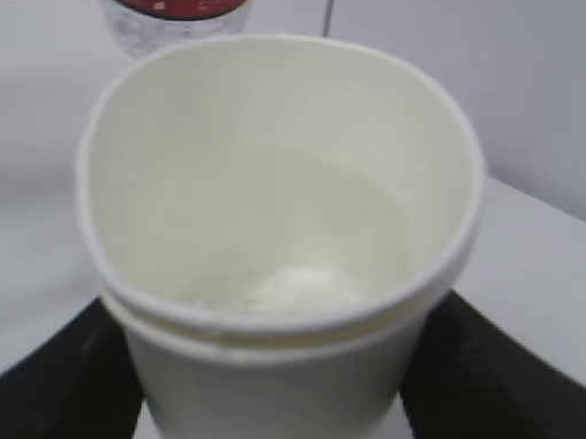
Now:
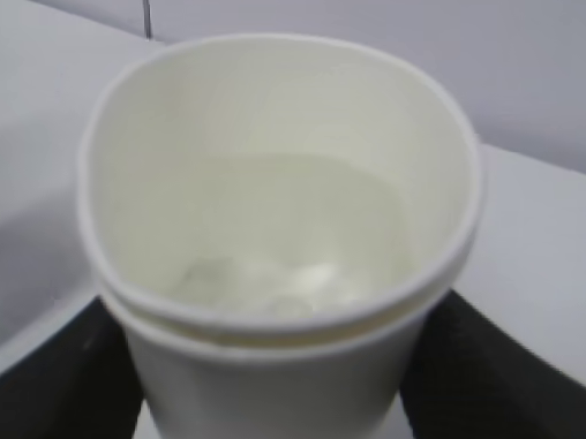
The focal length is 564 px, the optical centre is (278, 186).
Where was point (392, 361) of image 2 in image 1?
on the gripper
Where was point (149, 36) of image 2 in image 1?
hidden
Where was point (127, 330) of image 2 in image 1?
on the gripper
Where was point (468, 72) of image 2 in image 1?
out of view
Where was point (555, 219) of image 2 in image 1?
out of view
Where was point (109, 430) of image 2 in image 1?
on the gripper
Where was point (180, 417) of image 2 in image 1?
on the gripper
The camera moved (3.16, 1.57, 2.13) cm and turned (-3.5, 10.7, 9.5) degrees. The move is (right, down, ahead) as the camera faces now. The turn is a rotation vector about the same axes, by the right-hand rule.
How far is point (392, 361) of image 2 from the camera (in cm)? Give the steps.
In image 1: it moves with the camera, so can't triangulate
Depth by eye ≈ 9.0 cm
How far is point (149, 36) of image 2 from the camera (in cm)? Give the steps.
In image 1: hidden, so can't triangulate
Depth by eye ≈ 50.8 cm
